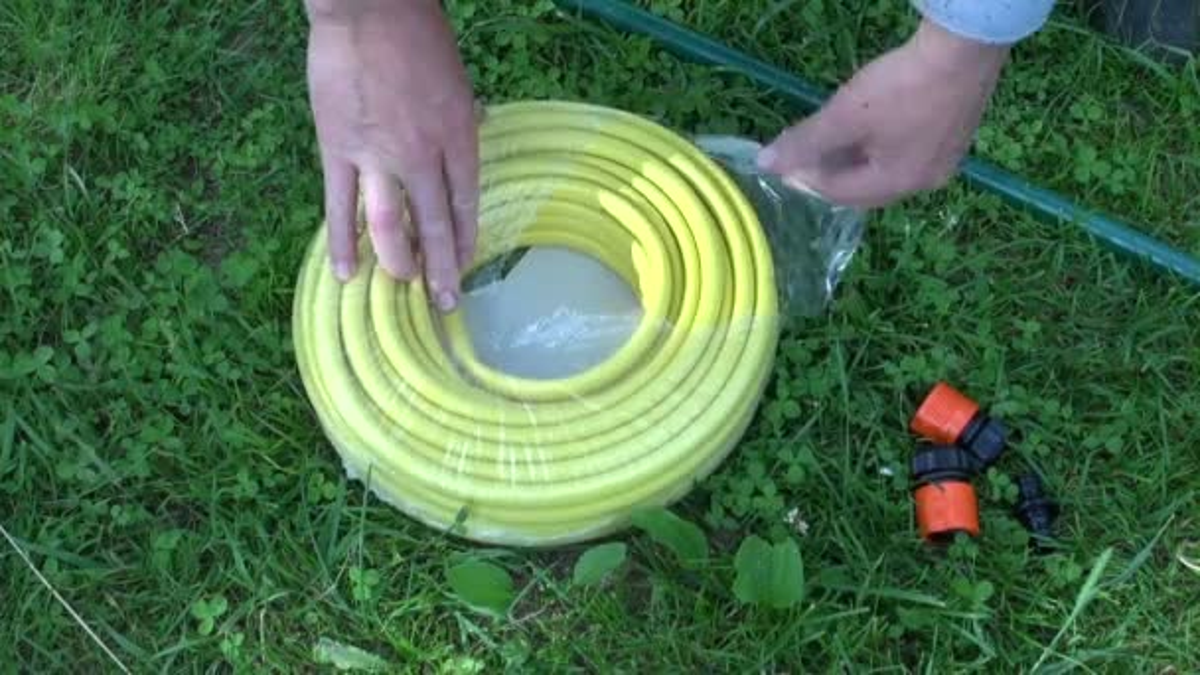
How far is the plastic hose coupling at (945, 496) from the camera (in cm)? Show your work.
Edge pixels: (945, 445), (945, 537)
Real size ≈ 13.9 cm
Size in the image = 537 − 445 = 92 px
Focal length ≈ 1610 px
Depth = focal length × real size ÷ size in the image = 1610 × 13.9 ÷ 92 = 243.2 cm
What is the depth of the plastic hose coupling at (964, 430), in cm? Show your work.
Edge pixels: (921, 402), (1001, 455)
Real size ≈ 14.8 cm
Size in the image = √((1001 − 921)² + (455 − 402)²) = 96 px
Depth = focal length × real size ÷ size in the image = 1610 × 14.8 ÷ 96 = 248.2 cm
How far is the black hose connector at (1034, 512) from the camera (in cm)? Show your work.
Edge pixels: (1017, 479), (1053, 538)
Real size ≈ 10.6 cm
Size in the image = √((1053 − 1017)² + (538 − 479)²) = 69 px
Depth = focal length × real size ÷ size in the image = 1610 × 10.6 ÷ 69 = 247.3 cm
